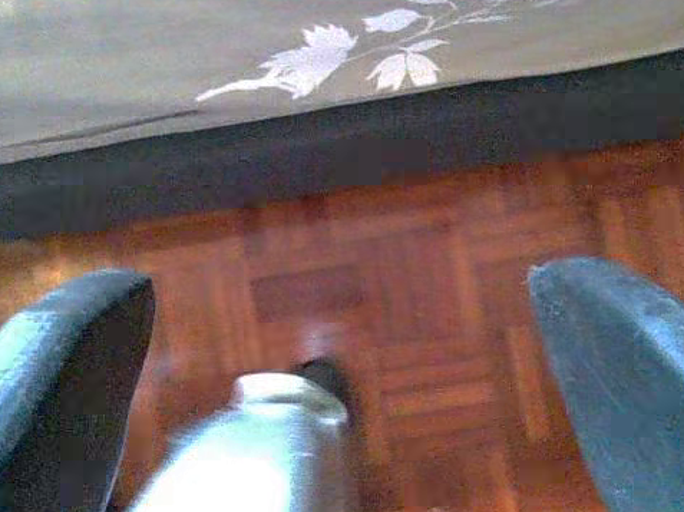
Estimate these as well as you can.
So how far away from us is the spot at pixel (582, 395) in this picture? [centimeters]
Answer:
8.6
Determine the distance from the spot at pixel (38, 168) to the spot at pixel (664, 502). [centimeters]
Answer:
48.3
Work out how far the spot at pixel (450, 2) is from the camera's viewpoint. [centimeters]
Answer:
32.3
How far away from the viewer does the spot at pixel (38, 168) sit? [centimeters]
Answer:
45.2
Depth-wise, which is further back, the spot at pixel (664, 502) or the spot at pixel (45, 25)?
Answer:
spot at pixel (45, 25)
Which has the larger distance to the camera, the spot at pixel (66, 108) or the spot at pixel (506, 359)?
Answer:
spot at pixel (506, 359)
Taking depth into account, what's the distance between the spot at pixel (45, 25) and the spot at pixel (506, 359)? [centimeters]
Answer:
55.7
